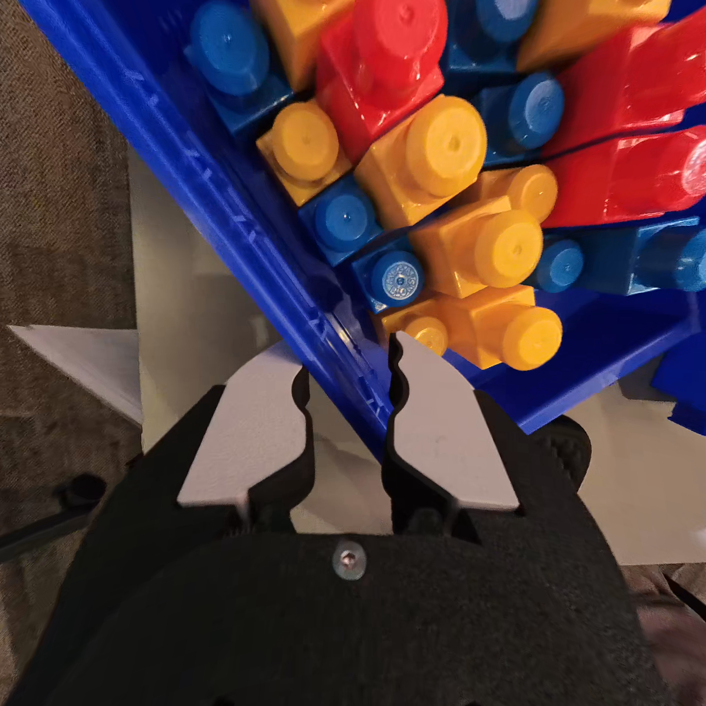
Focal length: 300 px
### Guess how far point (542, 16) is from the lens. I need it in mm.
115 mm

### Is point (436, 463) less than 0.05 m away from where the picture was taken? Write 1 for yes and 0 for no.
0

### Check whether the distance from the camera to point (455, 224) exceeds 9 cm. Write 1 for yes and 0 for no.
1

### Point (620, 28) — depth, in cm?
10.8 cm

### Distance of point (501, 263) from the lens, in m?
0.106 m

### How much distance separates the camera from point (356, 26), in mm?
83 mm

